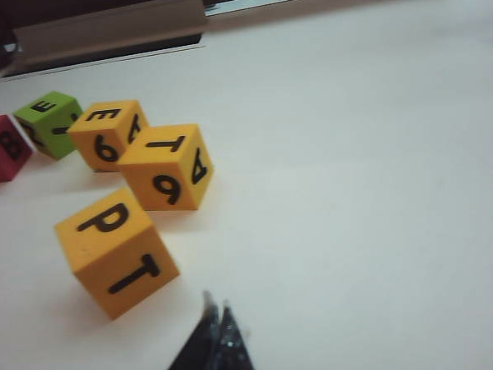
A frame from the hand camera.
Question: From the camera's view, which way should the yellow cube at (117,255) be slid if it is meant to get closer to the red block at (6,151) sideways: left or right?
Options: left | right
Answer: left

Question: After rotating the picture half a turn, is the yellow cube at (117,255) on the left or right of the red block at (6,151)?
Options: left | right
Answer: left

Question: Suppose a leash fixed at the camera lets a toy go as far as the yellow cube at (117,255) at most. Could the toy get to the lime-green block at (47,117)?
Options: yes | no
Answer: no

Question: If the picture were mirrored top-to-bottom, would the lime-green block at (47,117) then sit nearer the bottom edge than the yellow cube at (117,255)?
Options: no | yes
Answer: yes

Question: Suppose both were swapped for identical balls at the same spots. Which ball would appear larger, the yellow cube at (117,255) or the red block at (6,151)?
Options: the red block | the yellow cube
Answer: the yellow cube

